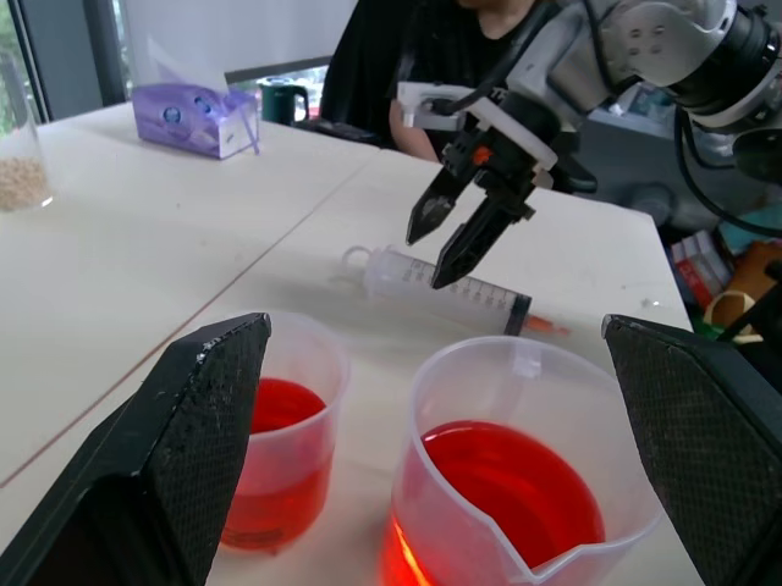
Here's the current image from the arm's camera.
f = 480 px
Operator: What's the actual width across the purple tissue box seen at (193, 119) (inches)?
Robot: 3.2
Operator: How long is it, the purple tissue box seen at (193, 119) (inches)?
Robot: 6.1
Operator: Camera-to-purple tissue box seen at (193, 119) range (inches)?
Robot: 23.6
